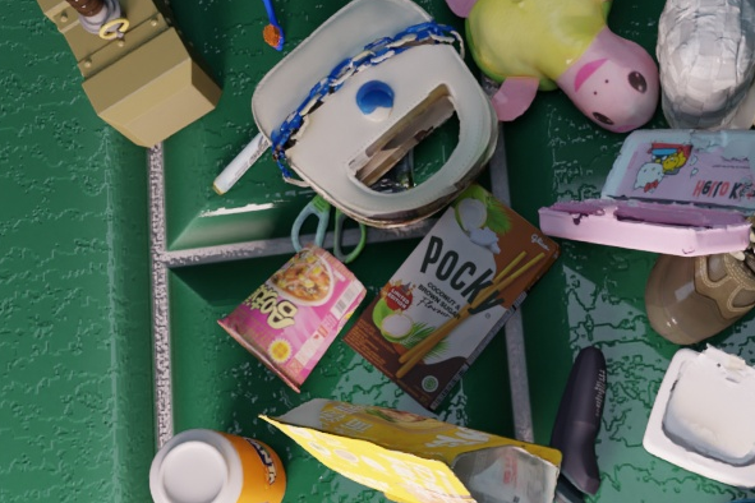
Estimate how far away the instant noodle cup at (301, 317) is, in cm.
104.8
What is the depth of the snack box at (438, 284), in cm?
105.4
